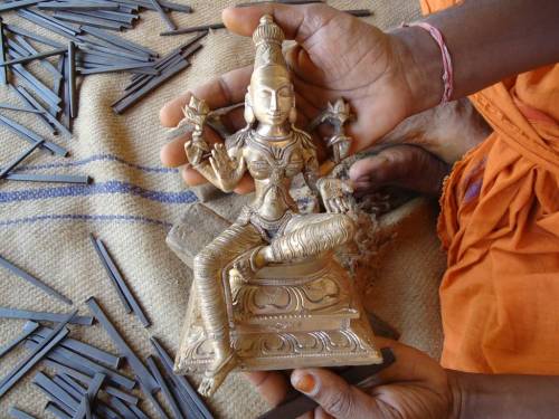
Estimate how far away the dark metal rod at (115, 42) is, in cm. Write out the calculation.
Edges: (82, 26), (157, 57)
Real size ≈ 9.5 cm
Apparent size = √((157 - 82)² + (57 - 26)²) = 81 px
Focal length ≈ 590 px
Distance = focal length × real size / apparent size = 590 × 9.5 / 81 = 69.2 cm
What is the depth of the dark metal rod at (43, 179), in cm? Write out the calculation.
Edges: (5, 177), (92, 180)
Real size ≈ 8.6 cm
Apparent size = √((92 - 5)² + (180 - 177)²) = 87 px
Distance = focal length × real size / apparent size = 590 × 8.6 / 87 = 58.3 cm
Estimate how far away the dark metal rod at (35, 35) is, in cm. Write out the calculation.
Edges: (5, 25), (65, 46)
Real size ≈ 7.6 cm
Apparent size = √((65 - 5)² + (46 - 25)²) = 64 px
Distance = focal length × real size / apparent size = 590 × 7.6 / 64 = 70.1 cm
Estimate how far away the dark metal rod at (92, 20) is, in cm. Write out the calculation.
Edges: (52, 14), (123, 27)
Real size ≈ 8.6 cm
Apparent size = √((123 - 52)² + (27 - 14)²) = 72 px
Distance = focal length × real size / apparent size = 590 × 8.6 / 72 = 70.5 cm
